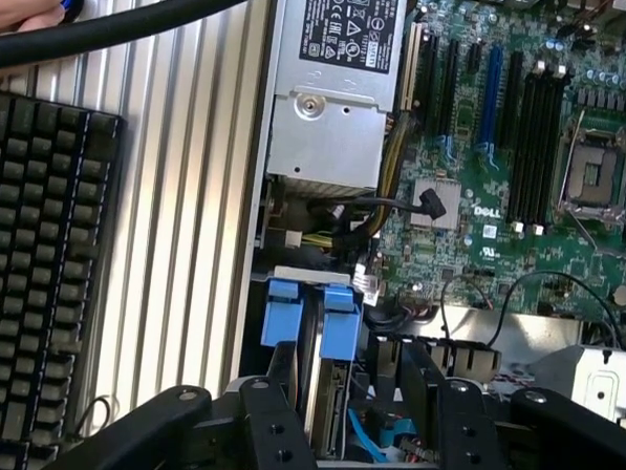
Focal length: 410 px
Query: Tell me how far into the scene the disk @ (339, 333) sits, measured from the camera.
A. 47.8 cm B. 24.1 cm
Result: B
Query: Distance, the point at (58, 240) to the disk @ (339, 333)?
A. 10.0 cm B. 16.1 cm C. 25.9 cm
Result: C
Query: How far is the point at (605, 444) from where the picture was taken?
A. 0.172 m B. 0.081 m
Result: B
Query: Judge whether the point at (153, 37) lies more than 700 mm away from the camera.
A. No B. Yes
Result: A
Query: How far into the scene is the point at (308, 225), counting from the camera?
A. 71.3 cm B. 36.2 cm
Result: B
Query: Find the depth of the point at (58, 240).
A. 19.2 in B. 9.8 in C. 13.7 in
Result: C
